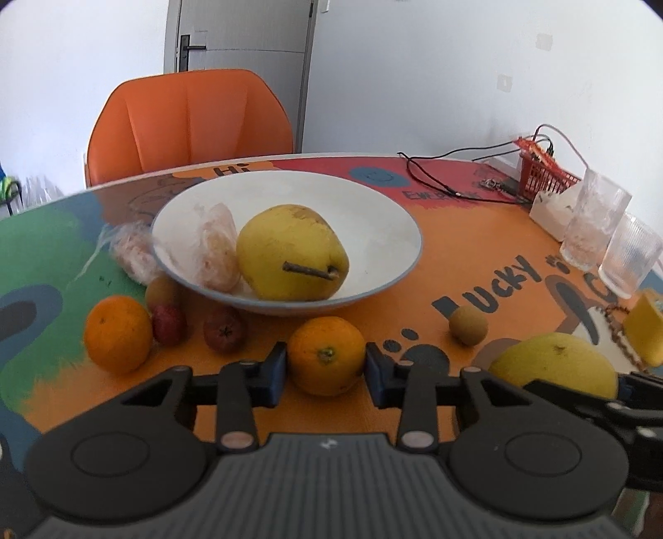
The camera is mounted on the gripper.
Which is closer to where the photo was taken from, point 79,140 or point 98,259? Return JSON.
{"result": "point 98,259"}
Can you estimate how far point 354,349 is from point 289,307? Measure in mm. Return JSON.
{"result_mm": 41}
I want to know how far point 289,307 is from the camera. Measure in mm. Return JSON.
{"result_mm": 149}
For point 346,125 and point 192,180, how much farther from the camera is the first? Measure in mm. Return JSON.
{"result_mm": 1067}
